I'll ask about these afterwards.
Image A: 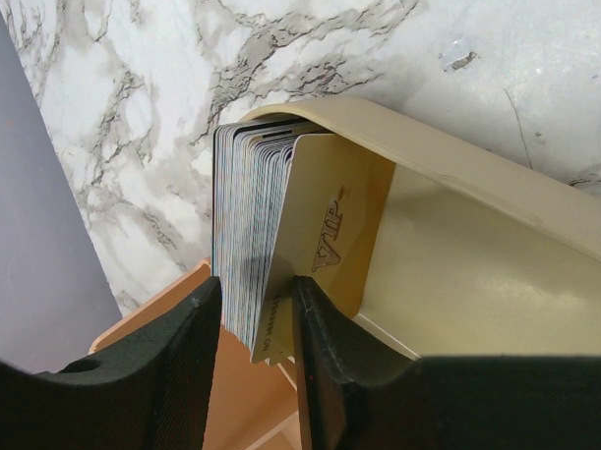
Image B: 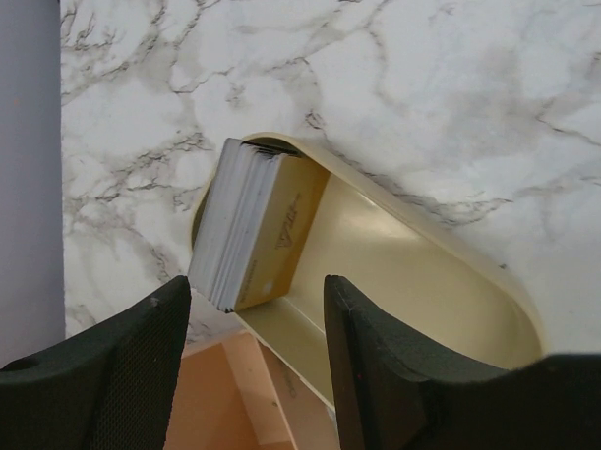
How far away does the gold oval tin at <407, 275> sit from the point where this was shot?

23.5 centimeters

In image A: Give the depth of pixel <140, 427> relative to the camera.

5.5 centimeters

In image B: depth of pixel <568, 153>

20.0 centimeters

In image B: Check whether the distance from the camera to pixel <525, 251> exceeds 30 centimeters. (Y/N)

N

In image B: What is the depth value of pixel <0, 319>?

37.7 centimeters

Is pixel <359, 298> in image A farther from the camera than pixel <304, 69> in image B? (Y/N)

N

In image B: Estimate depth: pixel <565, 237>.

20.2 centimeters

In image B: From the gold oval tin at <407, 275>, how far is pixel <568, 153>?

9.5 centimeters

